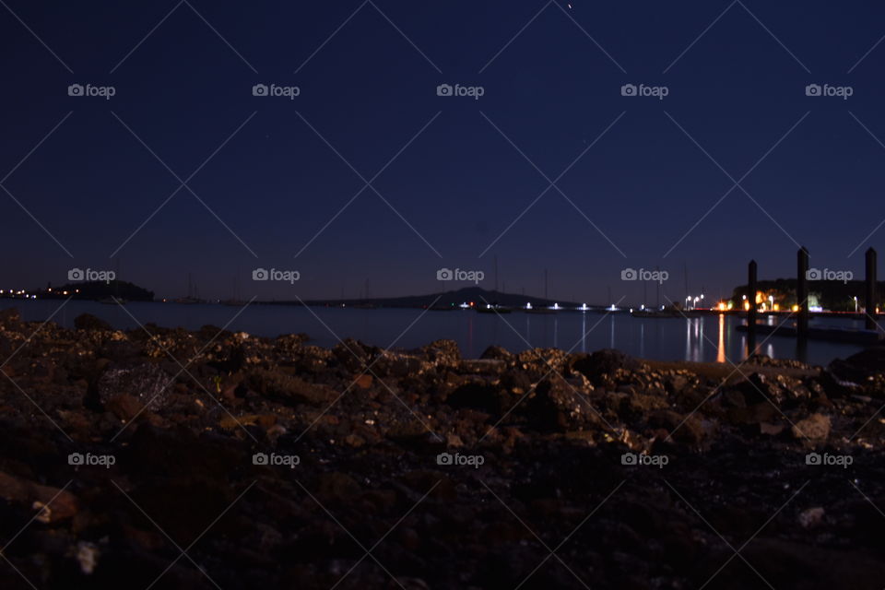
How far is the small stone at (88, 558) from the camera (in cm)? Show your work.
Opposite edges: (87, 542), (87, 574)
Actual span ≈ 17.1 cm
Span in the image = 574 − 542 = 32 px
Focal length ≈ 650 px
Depth = focal length × actual span / span in the image = 650 × 17.1 / 32 = 347.3 cm
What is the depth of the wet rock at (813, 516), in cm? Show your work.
Opposite edges: (798, 517), (823, 517)
Actual span ≈ 19.3 cm
Span in the image = 823 − 798 = 25 px
Depth = focal length × actual span / span in the image = 650 × 19.3 / 25 = 501.8 cm
